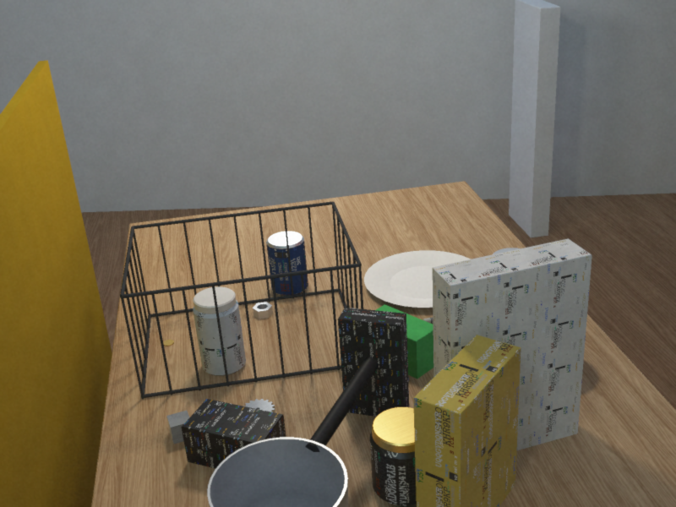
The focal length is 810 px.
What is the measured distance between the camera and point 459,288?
1005 mm

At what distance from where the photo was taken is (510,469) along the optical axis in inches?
41.77

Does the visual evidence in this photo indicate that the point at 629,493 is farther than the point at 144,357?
No

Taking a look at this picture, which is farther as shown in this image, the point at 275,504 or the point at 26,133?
the point at 26,133

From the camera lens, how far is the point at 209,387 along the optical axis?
1332 millimetres

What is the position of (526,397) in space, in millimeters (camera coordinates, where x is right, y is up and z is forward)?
(259, -198, 1115)

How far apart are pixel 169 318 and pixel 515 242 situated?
748 mm

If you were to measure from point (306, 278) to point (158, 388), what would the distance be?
0.39 m

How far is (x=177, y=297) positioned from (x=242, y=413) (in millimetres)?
521

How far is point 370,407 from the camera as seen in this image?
4.057 feet

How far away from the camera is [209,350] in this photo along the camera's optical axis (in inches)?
52.77

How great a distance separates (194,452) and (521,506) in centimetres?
45.7

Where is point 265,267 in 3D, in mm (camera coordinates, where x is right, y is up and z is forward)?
(-138, -27, 1555)

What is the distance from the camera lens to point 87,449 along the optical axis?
1662mm

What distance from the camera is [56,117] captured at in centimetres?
181.0

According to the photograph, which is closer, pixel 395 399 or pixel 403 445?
pixel 403 445

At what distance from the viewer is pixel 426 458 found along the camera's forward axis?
0.94 m

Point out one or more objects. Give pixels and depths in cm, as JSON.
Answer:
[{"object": "can", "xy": [281, 261], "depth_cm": 156.7}, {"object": "box", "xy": [379, 346], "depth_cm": 118.1}, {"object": "nut", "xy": [263, 310], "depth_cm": 152.4}, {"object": "cube", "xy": [176, 425], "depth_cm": 120.3}]
